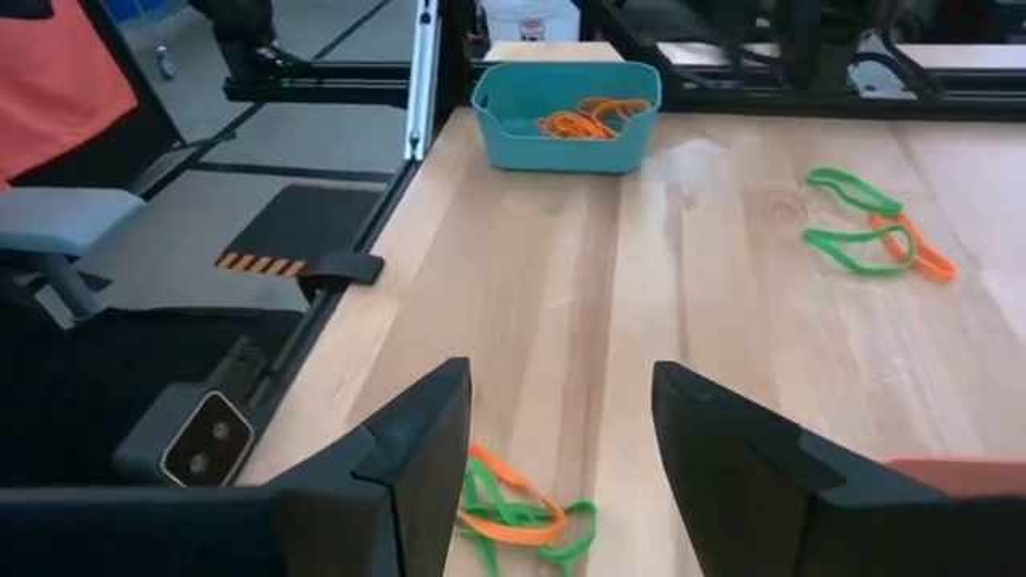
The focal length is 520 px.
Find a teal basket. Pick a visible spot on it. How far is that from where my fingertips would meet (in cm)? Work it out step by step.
Where the fingertips would meet: at (566, 379), depth ≈ 10.9 cm
Teal basket: at (525, 88), depth ≈ 49.2 cm
Ahead = object depth − fingertip depth = 49.2 − 10.9 = 38.3 cm
Right of the fingertips ≈ -0.2 cm
Down from the fingertips ≈ -21.0 cm
Straight-line distance = √(ahead² + right² + down²) = √(38.3² + (-0.2)² + (-21.0)²) = 43.7 cm
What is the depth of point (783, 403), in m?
0.28
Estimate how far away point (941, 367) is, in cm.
29.0
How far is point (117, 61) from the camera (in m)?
1.96
